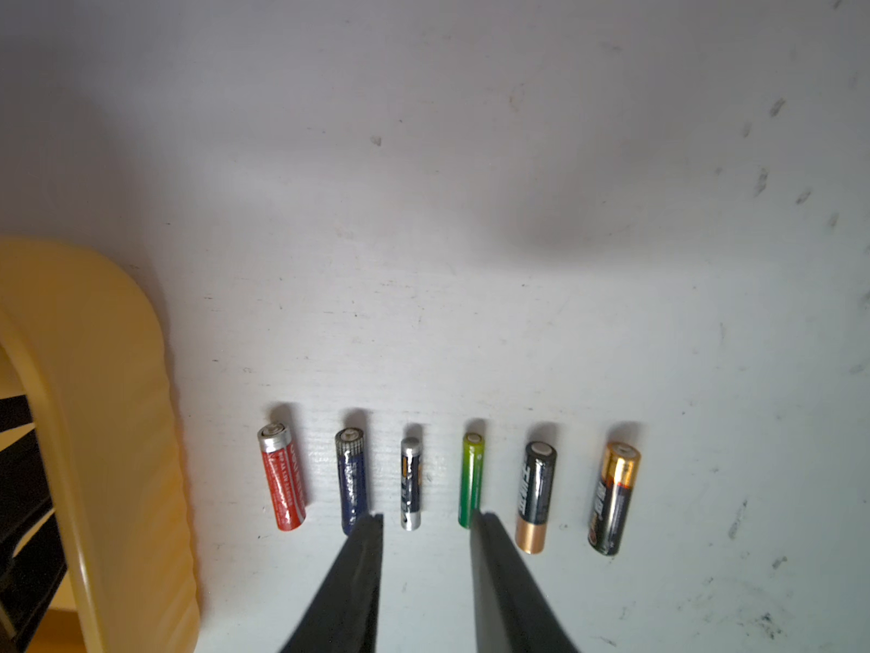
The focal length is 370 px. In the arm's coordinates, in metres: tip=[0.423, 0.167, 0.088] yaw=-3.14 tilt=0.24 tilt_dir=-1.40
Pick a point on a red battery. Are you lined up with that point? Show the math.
Red battery: at (275, 436)
Going straight down, the gripper lands at: (429, 402)
Offset right in the image ≈ -0.068 m
Offset up in the image ≈ -0.012 m
Image right, in the arm's axes = (cos(yaw), sin(yaw)) = (cos(-3.14), sin(-3.14)) = (-1.000, -0.002)
Image up, in the arm's axes = (-sin(yaw), cos(yaw)) = (0.002, -1.000)
Move = offset right * image right + offset up * image up = -0.068 * (-1.000, -0.002) + (-0.012) * (0.002, -1.000) = (0.068, 0.012) m
New position = tip + move = (0.423, 0.167) + (0.068, 0.012) = (0.491, 0.179) m
Distance to move = sqrt(0.068^2 + 0.012^2) = 0.069 m
Lined up (within 0.02 m)? 0.069 >= 0.02, so no
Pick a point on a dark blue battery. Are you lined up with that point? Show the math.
Dark blue battery: at (351, 436)
Going straight down, the gripper lands at: (429, 402)
Offset right in the image ≈ -0.035 m
Offset up in the image ≈ -0.013 m
Image right, in the arm's axes = (cos(yaw), sin(yaw)) = (cos(-3.14), sin(-3.14)) = (-1.000, -0.002)
Image up, in the arm's axes = (-sin(yaw), cos(yaw)) = (0.002, -1.000)
Move = offset right * image right + offset up * image up = -0.035 * (-1.000, -0.002) + (-0.013) * (0.002, -1.000) = (0.035, 0.013) m
New position = tip + move = (0.423, 0.167) + (0.035, 0.013) = (0.458, 0.180) m
Distance to move = sqrt(0.035^2 + 0.013^2) = 0.037 m
Lined up (within 0.02 m)? 0.037 >= 0.02, so no
